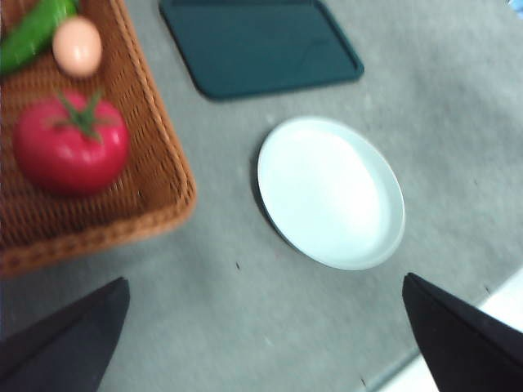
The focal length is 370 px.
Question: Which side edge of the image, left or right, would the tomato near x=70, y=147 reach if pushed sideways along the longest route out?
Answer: Right.

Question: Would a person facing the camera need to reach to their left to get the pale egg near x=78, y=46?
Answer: No.

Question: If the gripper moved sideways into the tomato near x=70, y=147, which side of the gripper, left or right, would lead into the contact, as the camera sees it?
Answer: Left.

